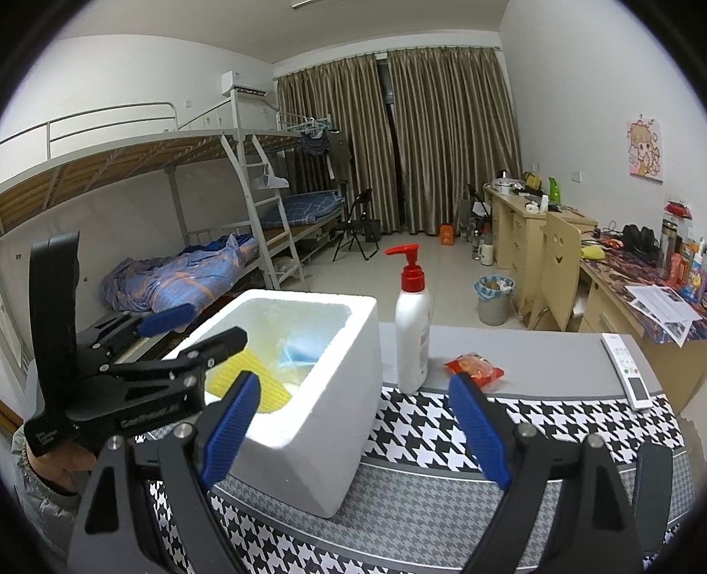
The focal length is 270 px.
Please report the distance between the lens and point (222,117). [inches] about 96.5 in
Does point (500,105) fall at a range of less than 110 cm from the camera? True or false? false
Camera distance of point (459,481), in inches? about 8.9 in
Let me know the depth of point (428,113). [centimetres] about 283.4 cm
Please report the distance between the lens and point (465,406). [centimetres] about 9.7 cm
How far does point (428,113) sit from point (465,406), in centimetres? about 382.1 cm
